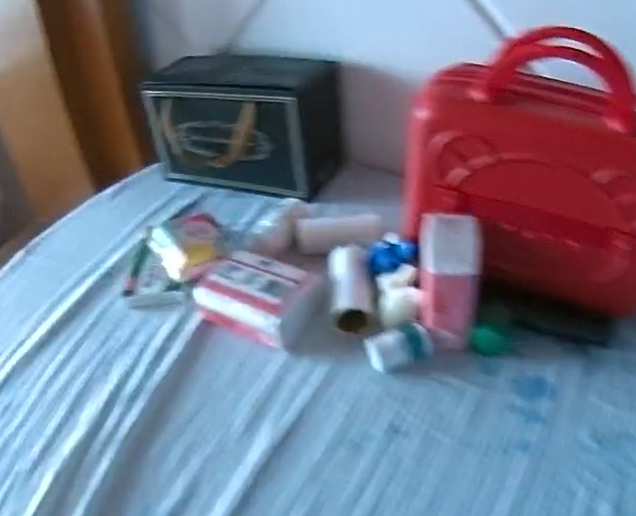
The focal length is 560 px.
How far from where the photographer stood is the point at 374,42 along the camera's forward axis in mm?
737

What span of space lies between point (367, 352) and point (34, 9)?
2.635 ft

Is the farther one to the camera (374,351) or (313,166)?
(313,166)

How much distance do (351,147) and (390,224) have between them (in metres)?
0.18

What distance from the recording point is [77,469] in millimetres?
523

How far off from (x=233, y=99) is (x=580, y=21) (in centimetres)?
44.8

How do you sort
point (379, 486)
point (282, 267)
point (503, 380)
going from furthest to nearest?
point (282, 267) → point (503, 380) → point (379, 486)

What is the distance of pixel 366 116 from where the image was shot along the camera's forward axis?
820 millimetres

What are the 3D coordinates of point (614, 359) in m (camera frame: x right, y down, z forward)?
(0.319, 0.104, 0.541)

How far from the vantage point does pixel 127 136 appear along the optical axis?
966mm

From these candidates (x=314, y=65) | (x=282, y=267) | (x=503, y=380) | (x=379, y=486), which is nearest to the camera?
(x=379, y=486)

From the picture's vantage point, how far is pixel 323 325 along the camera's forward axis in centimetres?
62.7

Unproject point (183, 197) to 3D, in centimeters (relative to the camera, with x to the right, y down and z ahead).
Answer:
(-21.1, -9.9, 86.4)

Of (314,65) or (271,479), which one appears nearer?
(271,479)

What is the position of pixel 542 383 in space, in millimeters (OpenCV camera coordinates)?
(228, 126, 532)

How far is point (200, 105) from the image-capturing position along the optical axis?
2.537ft

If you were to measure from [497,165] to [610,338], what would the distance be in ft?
0.73

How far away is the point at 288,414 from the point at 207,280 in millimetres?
184

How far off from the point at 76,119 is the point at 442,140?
0.73m

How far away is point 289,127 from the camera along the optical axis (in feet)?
2.42

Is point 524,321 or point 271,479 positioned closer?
point 271,479

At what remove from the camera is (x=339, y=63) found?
2.577 ft

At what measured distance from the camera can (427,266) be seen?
0.52 m
